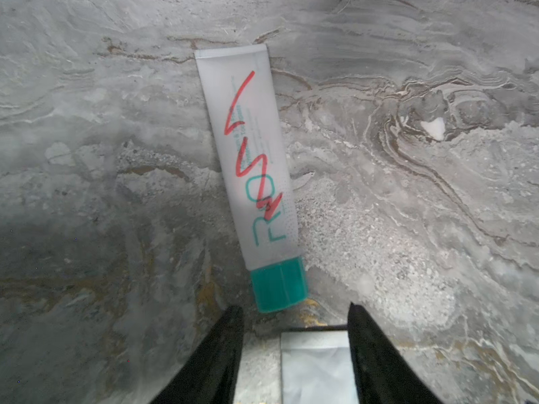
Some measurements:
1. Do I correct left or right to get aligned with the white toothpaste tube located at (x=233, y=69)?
left
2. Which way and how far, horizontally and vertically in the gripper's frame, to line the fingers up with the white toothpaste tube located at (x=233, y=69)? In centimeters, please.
left by 4.6, then up by 9.0
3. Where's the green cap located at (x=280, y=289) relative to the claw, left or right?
left
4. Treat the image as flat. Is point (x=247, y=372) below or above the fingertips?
below
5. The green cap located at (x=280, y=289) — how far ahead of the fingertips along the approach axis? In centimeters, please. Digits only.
2.7
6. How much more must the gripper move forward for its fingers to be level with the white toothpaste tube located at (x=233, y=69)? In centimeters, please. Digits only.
11.5
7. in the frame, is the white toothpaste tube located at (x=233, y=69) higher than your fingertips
yes
